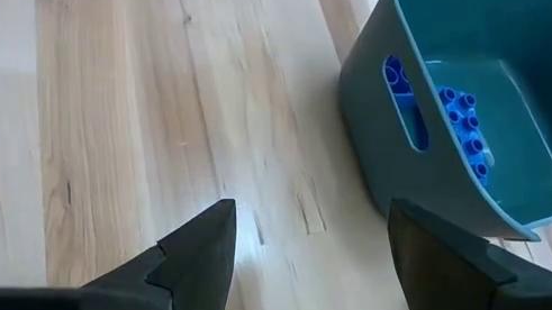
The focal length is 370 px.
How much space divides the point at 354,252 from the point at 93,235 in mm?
131

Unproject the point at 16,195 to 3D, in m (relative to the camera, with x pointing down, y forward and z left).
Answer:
(0.018, 0.155, 0.112)

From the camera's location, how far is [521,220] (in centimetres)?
20.2

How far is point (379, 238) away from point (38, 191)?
0.570ft

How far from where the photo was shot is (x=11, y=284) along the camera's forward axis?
0.472ft

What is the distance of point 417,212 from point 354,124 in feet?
0.416

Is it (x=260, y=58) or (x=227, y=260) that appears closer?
(x=227, y=260)

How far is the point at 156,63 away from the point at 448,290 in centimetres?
18.0

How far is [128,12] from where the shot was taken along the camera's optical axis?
207 mm

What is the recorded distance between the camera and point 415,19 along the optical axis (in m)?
0.237

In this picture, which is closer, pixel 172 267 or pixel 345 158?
pixel 172 267

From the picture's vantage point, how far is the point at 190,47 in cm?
21.3

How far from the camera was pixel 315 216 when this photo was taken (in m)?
0.200

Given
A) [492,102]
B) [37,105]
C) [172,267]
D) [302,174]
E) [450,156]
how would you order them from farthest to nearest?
[492,102] > [302,174] > [37,105] > [450,156] > [172,267]

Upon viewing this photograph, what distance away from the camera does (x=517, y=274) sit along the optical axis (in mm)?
63

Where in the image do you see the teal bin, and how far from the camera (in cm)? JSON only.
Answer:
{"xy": [495, 83], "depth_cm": 29.6}

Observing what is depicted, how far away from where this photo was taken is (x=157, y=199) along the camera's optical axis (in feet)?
0.575

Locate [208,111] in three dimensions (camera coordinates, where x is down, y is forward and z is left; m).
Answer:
(-0.024, 0.201, 0.037)
